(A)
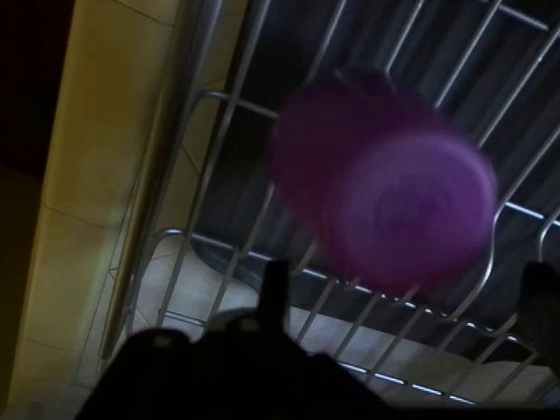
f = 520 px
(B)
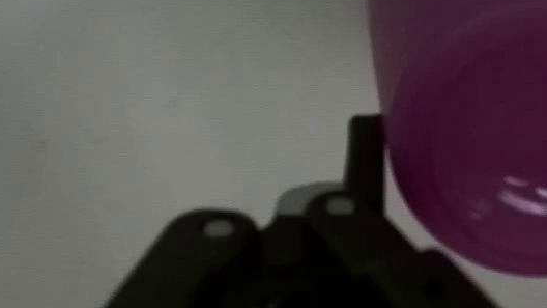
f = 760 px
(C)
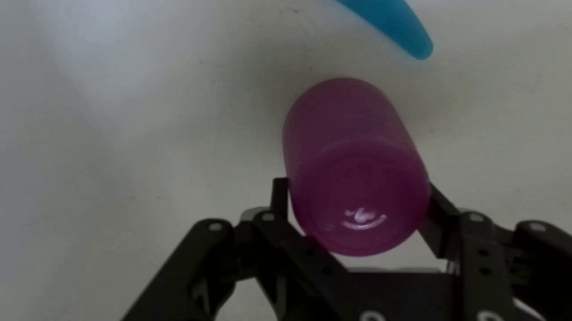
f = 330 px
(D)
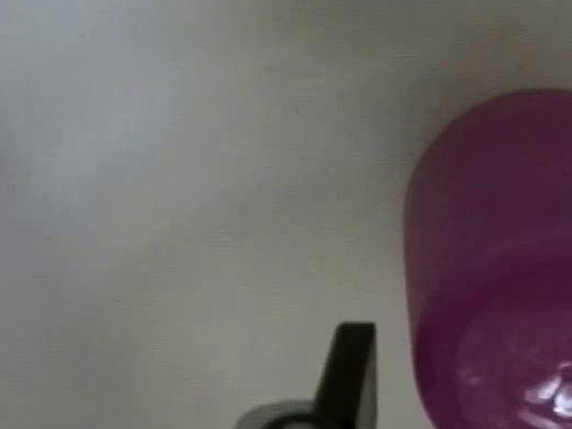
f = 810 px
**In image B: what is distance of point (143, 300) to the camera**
0.10 m

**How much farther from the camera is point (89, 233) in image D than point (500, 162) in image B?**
0.11 m

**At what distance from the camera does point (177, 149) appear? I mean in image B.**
0.25 m

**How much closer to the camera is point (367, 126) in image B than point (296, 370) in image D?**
0.10 m

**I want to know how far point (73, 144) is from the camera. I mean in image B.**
0.25 m

